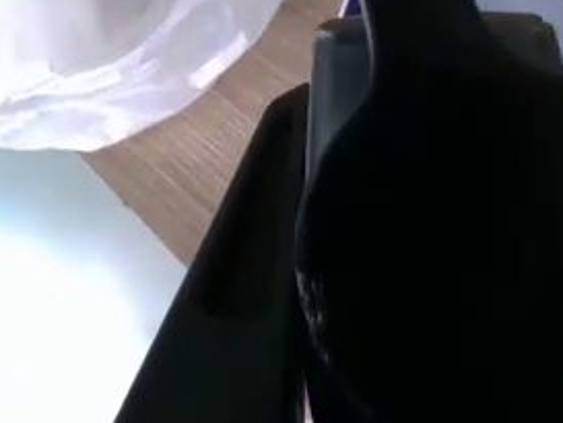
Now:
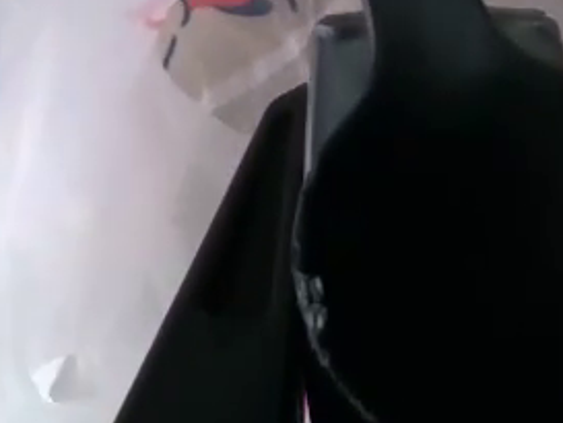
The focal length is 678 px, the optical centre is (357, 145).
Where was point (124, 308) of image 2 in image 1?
[59, 38]
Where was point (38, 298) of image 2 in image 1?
[4, 33]
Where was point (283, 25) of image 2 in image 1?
out of view
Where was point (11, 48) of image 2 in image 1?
out of view
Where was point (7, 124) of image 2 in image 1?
out of view
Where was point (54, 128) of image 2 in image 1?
out of view
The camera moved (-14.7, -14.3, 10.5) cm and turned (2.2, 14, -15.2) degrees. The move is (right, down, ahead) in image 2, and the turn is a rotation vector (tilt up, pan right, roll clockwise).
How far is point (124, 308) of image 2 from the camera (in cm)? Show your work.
In image 1: (59, 38)
Lens distortion: small
Without the rotation = (59, 38) rotated by (-2.2, -14, 15.2) degrees = (-118, -58)
Shift in y = -58 - 308 = -366 px
Pixels from centre = -58 - 145 = -203 px
Depth = (focal length × move down - pixels from centre × move ahead) / shift = (678 × (-14.3) - (-203) × 10.5) / (-366) = (-9695.4 - (-2131.5)) / (-366) = -7563.9 / (-366) = 20.7 cm
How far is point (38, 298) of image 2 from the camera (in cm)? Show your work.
In image 1: (4, 33)
Lens distortion: small
Without the rotation = (4, 33) rotated by (-2.2, -14, 15.2) degrees = (-187, -85)
Shift in y = -85 - 298 = -383 px
Pixels from centre = -85 - 145 = -230 px
Depth = (focal length × move down - pixels from centre × move ahead) / shift = (678 × (-14.3) - (-230) × 10.5) / (-383) = (-9695.4 - (-2415)) / (-383) = -7280.4 / (-383) = 19.0 cm
